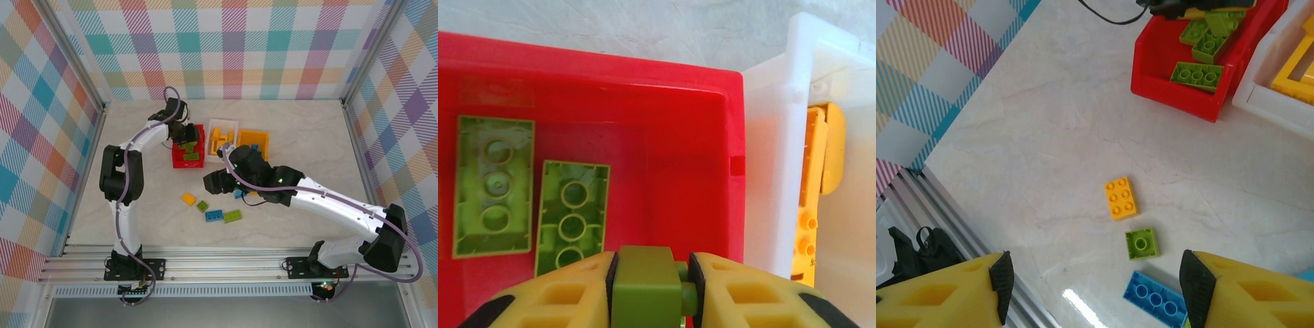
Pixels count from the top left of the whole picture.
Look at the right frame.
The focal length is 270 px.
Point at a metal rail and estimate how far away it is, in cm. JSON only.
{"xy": [958, 225], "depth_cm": 45.7}
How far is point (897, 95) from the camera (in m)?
0.521
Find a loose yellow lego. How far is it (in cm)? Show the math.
Position in the image: (1120, 198)
Edges: (1116, 180), (1126, 217)
Size in pixels = √((1126 − 1116)² + (217 − 180)²) = 38 px
Physical size ≈ 4.8 cm
Depth = focal length × physical size ÷ size in pixels = 270 × 4.8 ÷ 38 = 34.1 cm
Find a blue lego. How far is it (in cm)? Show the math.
Position in the image: (1153, 297)
Edges: (1149, 313), (1166, 285)
Size in pixels = √((1166 − 1149)² + (313 − 285)²) = 33 px
Physical size ≈ 3.4 cm
Depth = focal length × physical size ÷ size in pixels = 270 × 3.4 ÷ 33 = 27.8 cm
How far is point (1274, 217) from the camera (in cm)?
27.2
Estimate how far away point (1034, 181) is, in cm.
41.9
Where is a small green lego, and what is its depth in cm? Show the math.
Position in the image: (1142, 243)
Edges: (1140, 229), (1145, 257)
Size in pixels = √((1145 − 1140)² + (257 − 229)²) = 28 px
Physical size ≈ 3.2 cm
Depth = focal length × physical size ÷ size in pixels = 270 × 3.2 ÷ 28 = 30.9 cm
